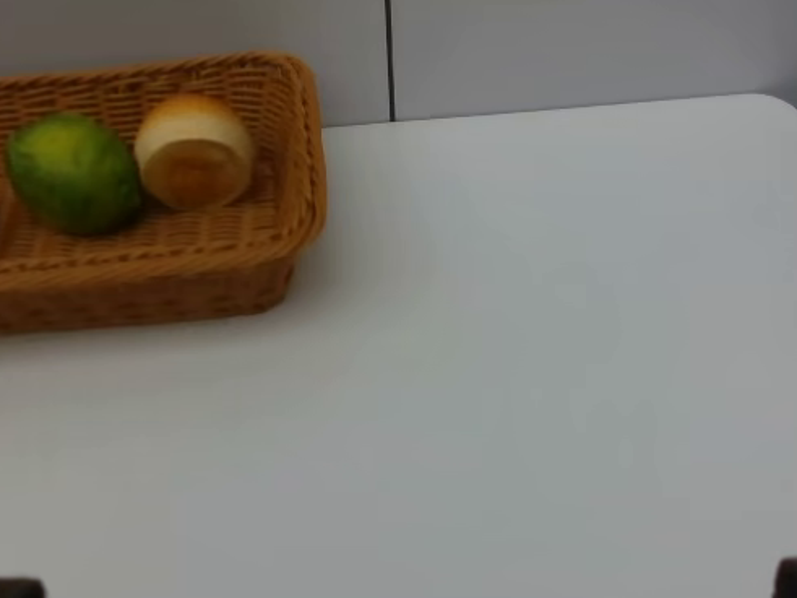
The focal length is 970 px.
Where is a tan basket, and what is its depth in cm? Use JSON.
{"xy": [192, 264], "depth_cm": 48.7}
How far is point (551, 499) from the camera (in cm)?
44.7
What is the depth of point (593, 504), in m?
0.44
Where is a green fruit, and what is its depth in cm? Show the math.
Position in the image: (73, 171)
Opposite edges: (34, 213), (113, 133)
Size in pixels = √((113 − 34)² + (213 − 133)²) = 112 px
Real size ≈ 6.5 cm
Depth = focal length × real size ÷ size in pixels = 970 × 6.5 ÷ 112 = 56.3 cm
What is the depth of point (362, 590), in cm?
42.1
